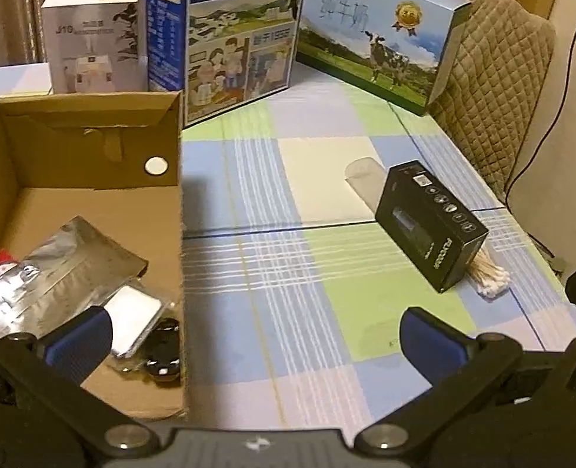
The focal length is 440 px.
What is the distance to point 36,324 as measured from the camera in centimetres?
31.4

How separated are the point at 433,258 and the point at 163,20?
439 mm

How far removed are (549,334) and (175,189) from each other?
475mm

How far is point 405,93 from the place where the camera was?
0.713 m

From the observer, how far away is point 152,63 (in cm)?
57.0

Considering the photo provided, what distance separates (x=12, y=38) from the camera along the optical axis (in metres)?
1.332

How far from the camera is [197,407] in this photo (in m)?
0.337

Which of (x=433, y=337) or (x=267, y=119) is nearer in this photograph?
(x=433, y=337)

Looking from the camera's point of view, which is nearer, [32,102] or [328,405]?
[328,405]

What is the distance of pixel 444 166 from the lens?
62.9 centimetres

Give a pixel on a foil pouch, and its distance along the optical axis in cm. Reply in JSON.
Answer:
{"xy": [56, 273], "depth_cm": 34.0}

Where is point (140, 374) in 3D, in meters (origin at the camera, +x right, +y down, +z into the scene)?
(-0.123, 0.121, 0.344)

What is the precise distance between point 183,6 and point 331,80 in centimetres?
36.2

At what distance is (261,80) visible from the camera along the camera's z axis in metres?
0.656

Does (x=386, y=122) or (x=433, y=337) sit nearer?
(x=433, y=337)

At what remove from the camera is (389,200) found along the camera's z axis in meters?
0.495

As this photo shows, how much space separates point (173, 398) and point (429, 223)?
302 millimetres

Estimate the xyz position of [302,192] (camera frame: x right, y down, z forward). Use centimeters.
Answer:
(1.8, -5.1, 54.4)

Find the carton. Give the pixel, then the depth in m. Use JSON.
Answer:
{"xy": [45, 208], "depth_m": 0.456}
